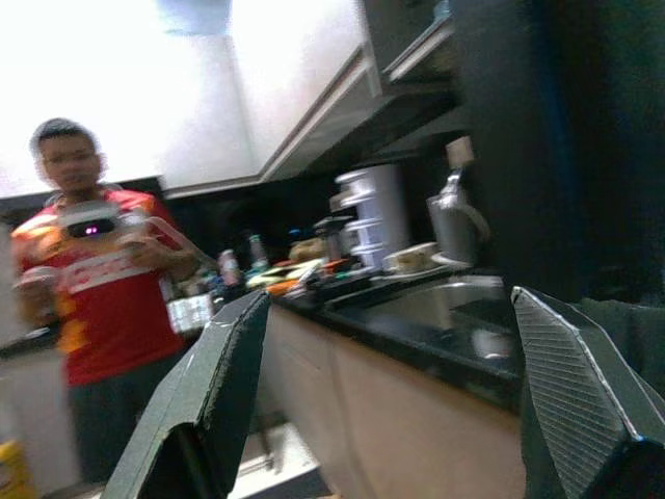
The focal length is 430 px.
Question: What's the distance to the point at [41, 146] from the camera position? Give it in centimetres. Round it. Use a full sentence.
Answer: Along the camera's viewing axis, the point at [41, 146] is 115 cm out.

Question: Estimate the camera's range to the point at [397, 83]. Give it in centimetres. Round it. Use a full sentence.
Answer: The estimated depth of the point at [397, 83] from the camera is 102 cm.

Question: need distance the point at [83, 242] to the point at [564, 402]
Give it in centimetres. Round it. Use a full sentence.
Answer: The point at [564, 402] lies at a distance from the point at [83, 242] of about 134 cm.

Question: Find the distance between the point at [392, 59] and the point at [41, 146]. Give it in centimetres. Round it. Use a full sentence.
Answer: From the point at [392, 59] to the point at [41, 146] it is 96 cm.

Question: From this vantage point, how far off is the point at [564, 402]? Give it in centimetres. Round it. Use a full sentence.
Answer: Seen from the camera, the point at [564, 402] lies at a depth of 8 cm.

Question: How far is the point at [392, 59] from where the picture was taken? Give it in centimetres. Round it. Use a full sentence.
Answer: The camera sees the point at [392, 59] at a depth of 98 cm.

